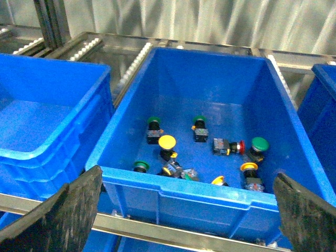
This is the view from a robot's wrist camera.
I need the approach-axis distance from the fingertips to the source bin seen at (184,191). 4.9 in.
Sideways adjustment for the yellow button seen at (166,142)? 0.4 in to the left.
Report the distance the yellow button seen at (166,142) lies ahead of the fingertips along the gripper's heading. 14.0 in.
